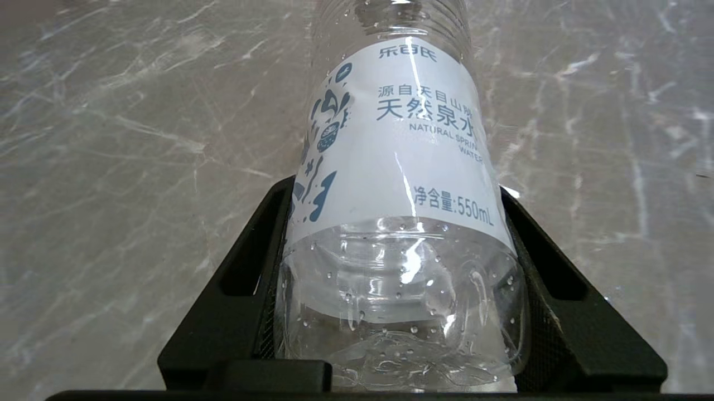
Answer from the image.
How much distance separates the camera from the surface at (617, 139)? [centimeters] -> 21.1 centimeters.
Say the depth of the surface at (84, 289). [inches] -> 6.2 inches.
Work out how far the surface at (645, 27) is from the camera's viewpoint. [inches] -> 11.1 inches.
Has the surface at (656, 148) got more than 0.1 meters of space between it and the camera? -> Yes.
